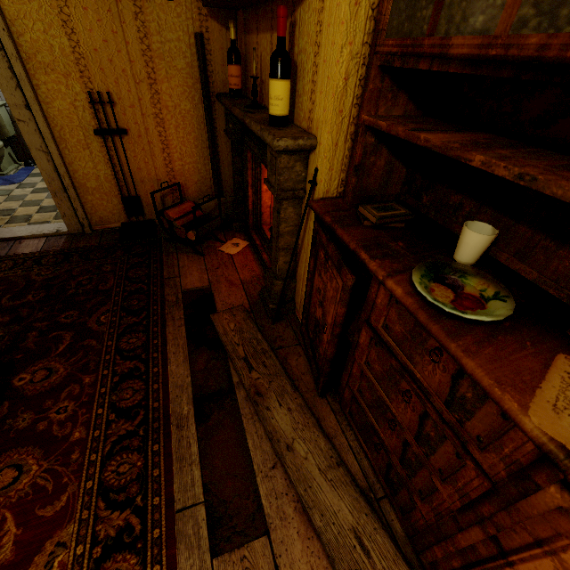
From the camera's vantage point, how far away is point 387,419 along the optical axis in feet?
3.96

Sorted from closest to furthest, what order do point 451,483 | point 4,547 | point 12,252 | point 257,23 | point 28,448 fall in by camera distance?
point 451,483
point 4,547
point 28,448
point 257,23
point 12,252

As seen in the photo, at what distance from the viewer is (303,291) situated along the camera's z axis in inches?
76.7

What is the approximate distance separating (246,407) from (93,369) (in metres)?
0.96

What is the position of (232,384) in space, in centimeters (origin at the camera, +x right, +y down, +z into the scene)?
(-31, 60, 172)

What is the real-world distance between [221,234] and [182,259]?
57 cm

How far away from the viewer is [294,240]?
6.08 feet

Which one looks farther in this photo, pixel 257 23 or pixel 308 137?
pixel 257 23

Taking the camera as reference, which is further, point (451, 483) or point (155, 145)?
point (155, 145)

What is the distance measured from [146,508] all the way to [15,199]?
4.00 m

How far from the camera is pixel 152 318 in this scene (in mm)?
2051

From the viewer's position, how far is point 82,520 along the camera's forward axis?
1172 mm

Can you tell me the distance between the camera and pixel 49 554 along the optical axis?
3.58 feet

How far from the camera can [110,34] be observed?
215 cm

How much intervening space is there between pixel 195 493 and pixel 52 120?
2.93 m

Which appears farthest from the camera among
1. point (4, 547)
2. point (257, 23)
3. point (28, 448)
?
point (257, 23)

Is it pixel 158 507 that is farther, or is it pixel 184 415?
pixel 184 415

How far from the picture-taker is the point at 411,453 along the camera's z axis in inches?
43.1

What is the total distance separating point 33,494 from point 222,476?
2.62ft

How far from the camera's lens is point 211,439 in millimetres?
1471

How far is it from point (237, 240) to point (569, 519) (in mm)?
2782

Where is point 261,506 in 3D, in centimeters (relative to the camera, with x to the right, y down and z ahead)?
(-10, 98, 126)

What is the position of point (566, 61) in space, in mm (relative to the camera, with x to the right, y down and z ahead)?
(529, -419, 535)
